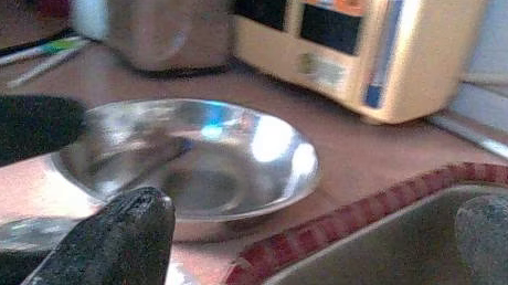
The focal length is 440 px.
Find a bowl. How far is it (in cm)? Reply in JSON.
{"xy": [232, 165], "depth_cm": 31.4}
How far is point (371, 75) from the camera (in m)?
0.37
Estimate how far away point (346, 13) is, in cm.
36.7
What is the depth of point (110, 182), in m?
0.28
